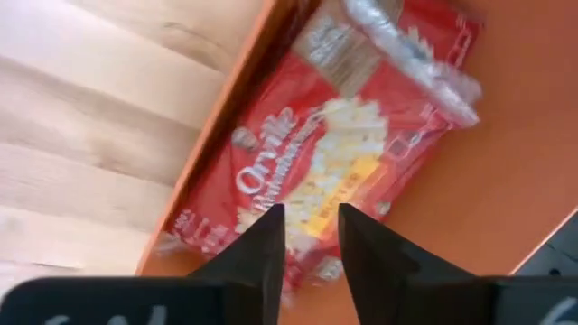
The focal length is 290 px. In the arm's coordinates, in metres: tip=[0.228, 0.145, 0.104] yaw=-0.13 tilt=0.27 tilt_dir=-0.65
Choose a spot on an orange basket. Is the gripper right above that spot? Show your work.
Orange basket: at (506, 189)
Going straight down, the gripper lands at: (285, 155)
Gap right in the picture ~ 0.134 m
Gap up in the picture ~ -0.028 m
Picture right, in the arm's axes = (cos(yaw), sin(yaw)) = (cos(-0.13), sin(-0.13)) = (0.992, -0.130)
Picture up, in the arm's axes = (-sin(yaw), cos(yaw)) = (0.130, 0.992)
Move = gap right * picture right + gap up * picture up = 0.134 * (0.992, -0.130) + (-0.028) * (0.130, 0.992) = (0.129, -0.045) m
New position = tip + move = (0.228, 0.145) + (0.129, -0.045) = (0.357, 0.100) m
Length of the move = sqrt(0.129**2 + (-0.045)**2) = 0.137 m
Lined up (within 0.02 m)? 0.137 >= 0.02, so no
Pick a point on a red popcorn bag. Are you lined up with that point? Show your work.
Red popcorn bag: at (307, 171)
Going straight down, the gripper lands at: (285, 155)
Gap right in the picture ~ 0.013 m
Gap up in the picture ~ -0.011 m
Picture right, in the arm's axes = (cos(yaw), sin(yaw)) = (cos(-0.13), sin(-0.13)) = (0.992, -0.130)
Picture up, in the arm's axes = (-sin(yaw), cos(yaw)) = (0.130, 0.992)
Move = gap right * picture right + gap up * picture up = 0.013 * (0.992, -0.130) + (-0.011) * (0.130, 0.992) = (0.011, -0.013) m
New position = tip + move = (0.228, 0.145) + (0.011, -0.013) = (0.239, 0.132) m
Length of the move = sqrt(0.011**2 + (-0.013)**2) = 0.017 m
Lined up (within 0.02 m)? 0.017 < 0.02, so yes
